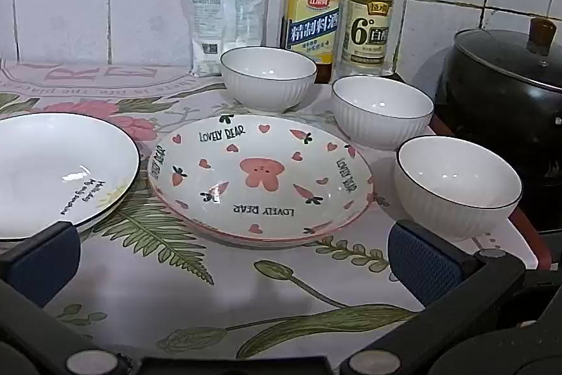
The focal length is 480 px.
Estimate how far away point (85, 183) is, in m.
0.421
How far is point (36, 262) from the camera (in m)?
0.104
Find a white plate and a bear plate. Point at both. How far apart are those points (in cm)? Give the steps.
White plate: at (31, 177), depth ~ 42.4 cm
Bear plate: at (259, 180), depth ~ 44.4 cm
Gap across the image ~ 21.5 cm
Depth gap = 44.4 - 42.4 = 2.0 cm
Straight-line distance = sqrt(gap across the image**2 + depth gap**2) = sqrt(21.5**2 + 2.0**2) = 21.6 cm
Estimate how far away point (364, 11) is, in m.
0.647
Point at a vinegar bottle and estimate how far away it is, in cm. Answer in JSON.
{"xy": [372, 0], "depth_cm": 63.9}
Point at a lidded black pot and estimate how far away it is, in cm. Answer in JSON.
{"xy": [529, 83], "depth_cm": 48.6}
